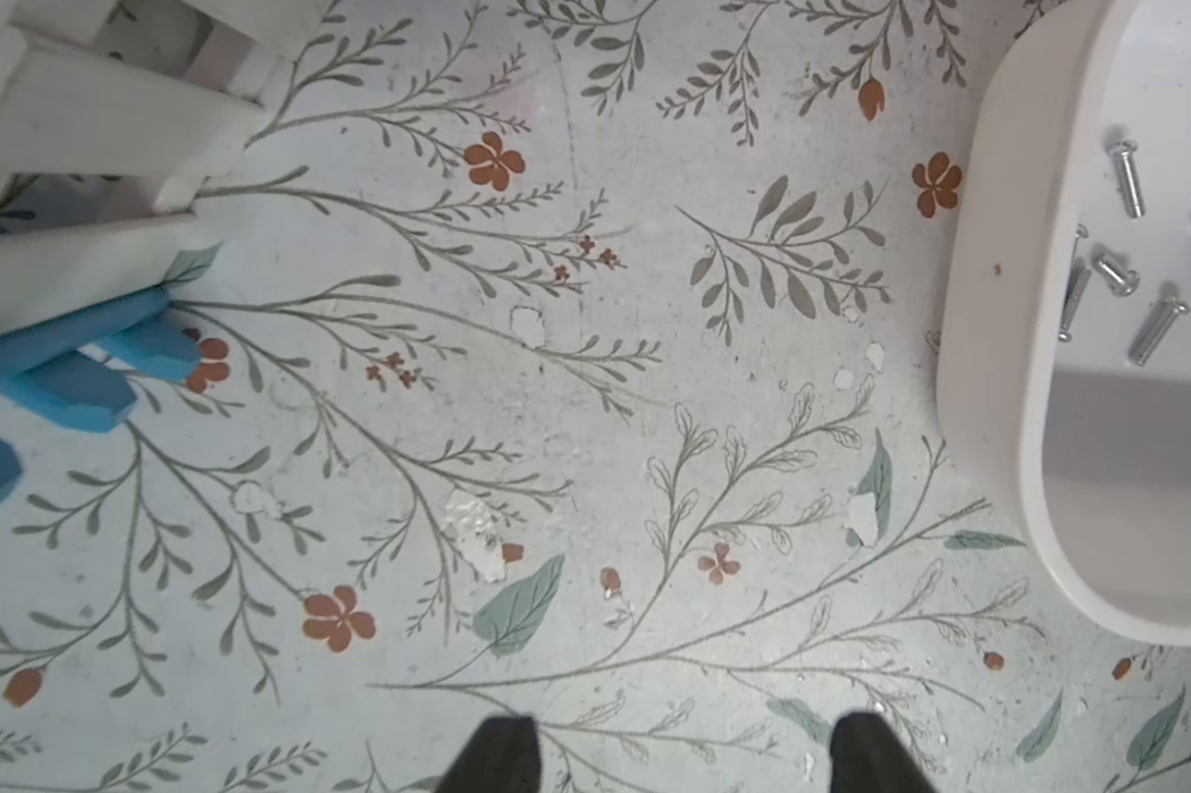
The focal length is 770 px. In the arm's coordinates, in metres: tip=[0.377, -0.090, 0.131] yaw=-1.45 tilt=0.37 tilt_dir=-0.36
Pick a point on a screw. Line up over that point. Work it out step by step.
Screw: at (1169, 308)
Spot straight below the gripper: (621, 449)
Gap right in the picture ≈ 0.169 m
Gap up in the picture ≈ 0.035 m
Picture right, in the arm's axes = (cos(yaw), sin(yaw)) = (cos(-1.45), sin(-1.45)) = (0.121, -0.993)
Picture up, in the arm's axes = (-sin(yaw), cos(yaw)) = (0.993, 0.121)
Move = gap right × picture right + gap up × picture up = 0.169 × (0.121, -0.993) + 0.035 × (0.993, 0.121) = (0.055, -0.164) m
Target = tip + move = (0.377, -0.090) + (0.055, -0.164) = (0.432, -0.254) m
Length of the move = √(0.055² + (-0.164)²) = 0.173 m
Lined up to begin with (within 0.02 m)? 0.173 ≥ 0.02, so no
